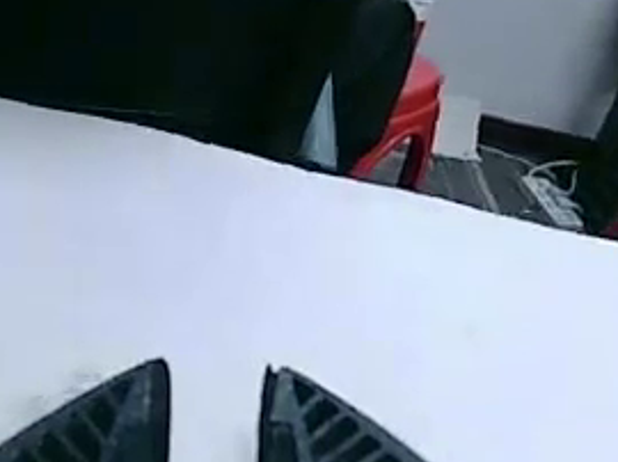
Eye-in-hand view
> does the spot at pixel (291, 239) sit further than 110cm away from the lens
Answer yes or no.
no
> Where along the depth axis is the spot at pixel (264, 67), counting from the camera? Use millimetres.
Looks like 613mm.
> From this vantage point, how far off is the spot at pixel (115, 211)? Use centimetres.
Depth: 42.4cm.
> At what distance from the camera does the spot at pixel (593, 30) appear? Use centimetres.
Roughly 224.5cm.
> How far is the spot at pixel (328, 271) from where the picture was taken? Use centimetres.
Close to 43.2cm.
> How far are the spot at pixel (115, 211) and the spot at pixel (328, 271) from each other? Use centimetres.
Around 9.2cm.
